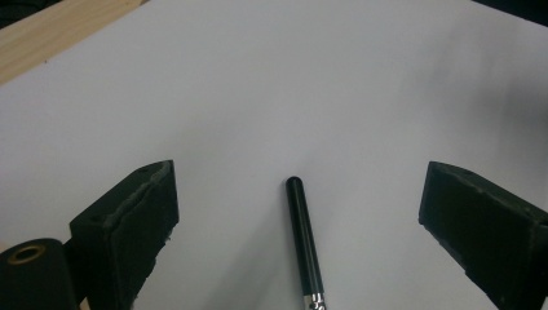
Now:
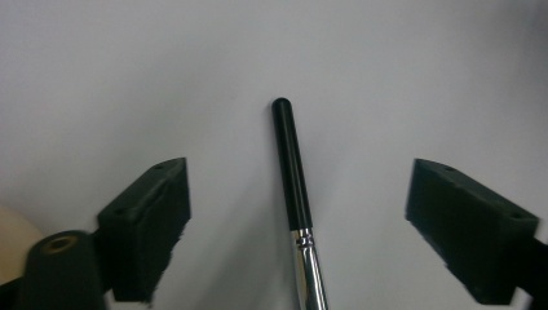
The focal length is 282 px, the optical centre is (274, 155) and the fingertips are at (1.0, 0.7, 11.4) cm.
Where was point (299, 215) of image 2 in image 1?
[311, 280]
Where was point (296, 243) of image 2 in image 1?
[309, 307]
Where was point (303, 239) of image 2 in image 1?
[315, 304]
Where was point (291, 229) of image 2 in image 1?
[304, 292]
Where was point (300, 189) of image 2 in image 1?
[311, 255]
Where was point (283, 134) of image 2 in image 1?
[296, 207]
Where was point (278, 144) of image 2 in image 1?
[291, 215]
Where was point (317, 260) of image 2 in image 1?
out of view
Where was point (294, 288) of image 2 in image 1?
out of view
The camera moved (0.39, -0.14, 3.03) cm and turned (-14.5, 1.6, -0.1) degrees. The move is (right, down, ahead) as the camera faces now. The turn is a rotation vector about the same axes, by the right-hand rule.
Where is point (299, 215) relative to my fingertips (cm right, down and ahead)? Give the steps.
In image 1: (311, 280)
Lens distortion: small
Without the rotation = (311, 280) rotated by (14.5, -1.6, 0.1) degrees = (300, 202)
Disparity in y = 202 − 215 = -13 px
Pixels from centre = 202 − 155 = 47 px
Depth = (focal length × move down − pixels from centre × move ahead) / disparity = (282 × (-0.14) − 47 × 3.03) / (-13) = (-39.48 − 142.41) / (-13) = -181.89 / (-13) = 14.0 cm
Right of the camera = (x − centre x) × depth / focal length = (299 − 274) × 14.0 / 282 = 1.2 cm
Down from the camera = (y − centre y) × depth / focal length = (215 − 155) × 14.0 / 282 = 3.0 cm
Offset = (right, down, depth) − fingertips = (1.2, 3.0, 14.0) − (1.0, 0.7, 11.4) = (0.2, 2.3, 2.6) cm
Between the fingers? no
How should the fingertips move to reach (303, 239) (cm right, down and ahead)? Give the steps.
In image 1: (315, 304)
Lens distortion: small
Without the rotation = (315, 304) rotated by (14.5, -1.6, 0.1) degrees = (303, 222)
Disparity in y = 222 − 239 = -17 px
Pixels from centre = 222 − 155 = 67 px
Depth = (focal length × move down − pixels from centre × move ahead) / disparity = (282 × (-0.14) − 67 × 3.03) / (-17) = (-39.48 − 203.01) / (-17) = -242.49 / (-17) = 14.3 cm
Right of the camera = (x − centre x) × depth / focal length = (303 − 274) × 14.3 / 282 = 1.5 cm
Down from the camera = (y − centre y) × depth / focal length = (239 − 155) × 14.3 / 282 = 4.3 cm
Offset = (right, down, depth) − fingertips = (1.5, 4.3, 14.3) − (1.0, 0.7, 11.4) = (0.5, 3.6, 2.9) cm
Between the fingers? no
